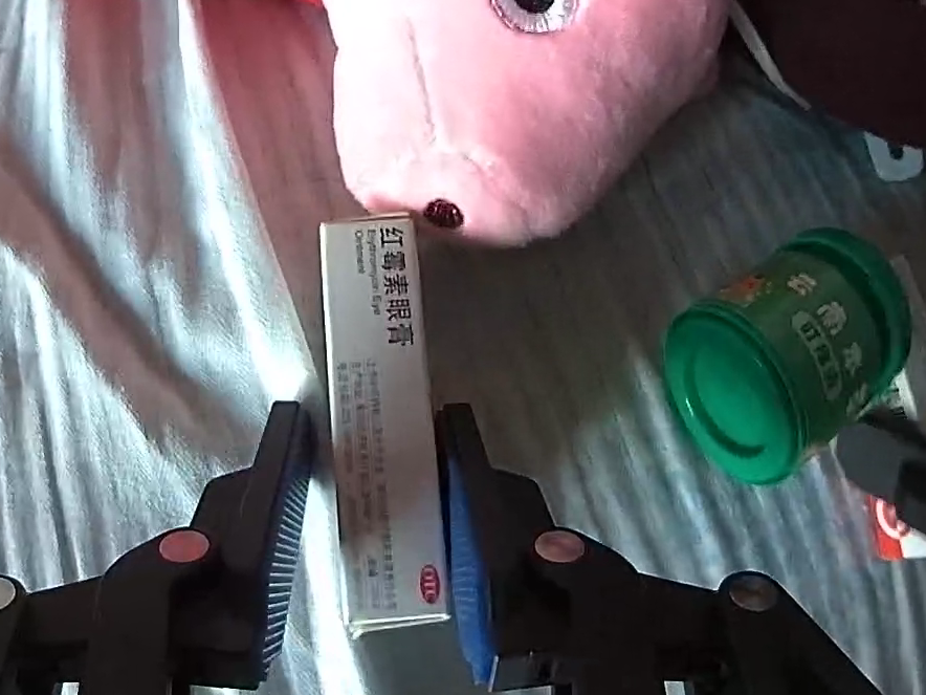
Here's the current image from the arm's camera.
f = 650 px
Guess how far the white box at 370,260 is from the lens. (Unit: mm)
114mm.

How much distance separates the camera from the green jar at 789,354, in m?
It's about 0.093m away.

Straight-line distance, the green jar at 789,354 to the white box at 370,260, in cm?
My estimate is 7.6cm.

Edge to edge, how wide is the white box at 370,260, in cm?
Somewhere near 1.7cm.

